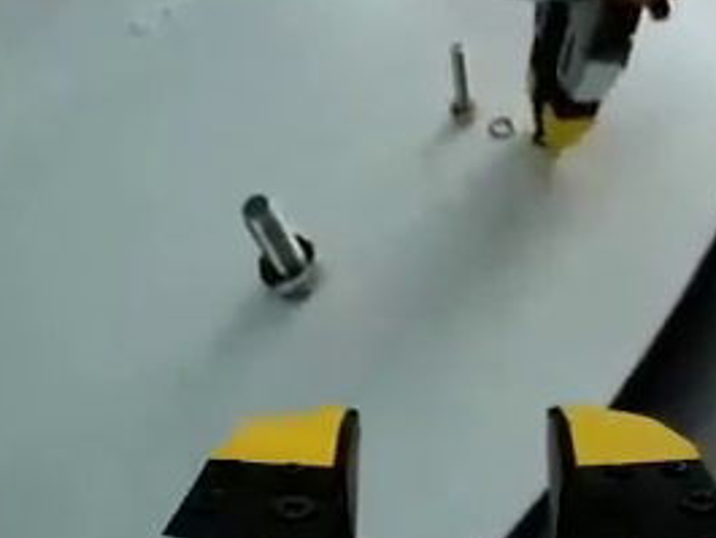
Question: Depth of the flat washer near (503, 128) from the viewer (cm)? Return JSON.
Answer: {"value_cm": 37}

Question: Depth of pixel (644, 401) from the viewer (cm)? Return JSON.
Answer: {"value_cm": 26}

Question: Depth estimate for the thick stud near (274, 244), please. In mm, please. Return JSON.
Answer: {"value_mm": 302}

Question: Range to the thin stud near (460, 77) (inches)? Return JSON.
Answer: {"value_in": 14}

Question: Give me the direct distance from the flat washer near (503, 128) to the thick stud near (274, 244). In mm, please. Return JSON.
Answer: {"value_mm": 177}

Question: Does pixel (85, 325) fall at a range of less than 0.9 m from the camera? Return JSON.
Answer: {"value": true}

